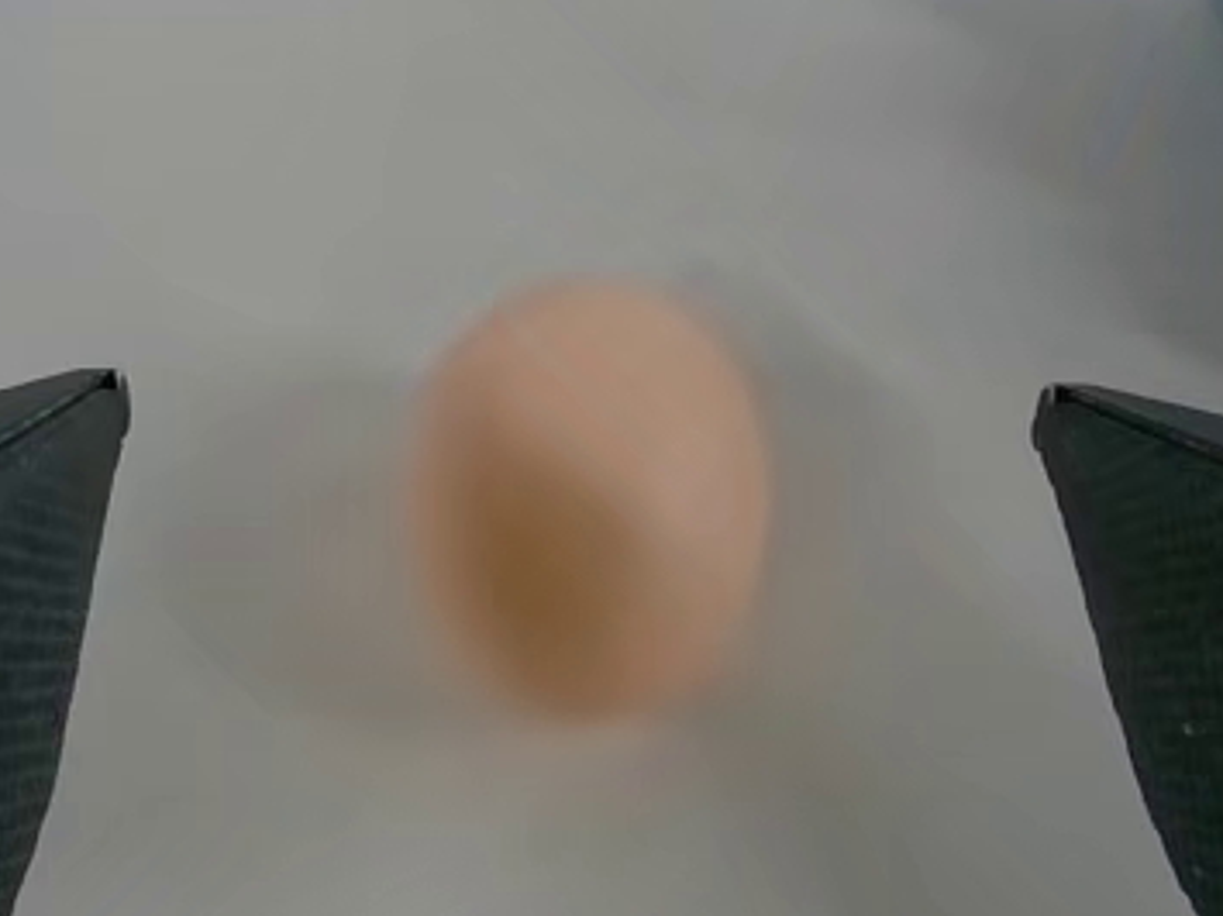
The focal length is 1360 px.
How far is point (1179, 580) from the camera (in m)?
0.08
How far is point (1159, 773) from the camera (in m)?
0.09
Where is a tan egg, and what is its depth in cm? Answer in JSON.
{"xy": [587, 456], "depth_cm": 13.0}
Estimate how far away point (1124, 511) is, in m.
0.09
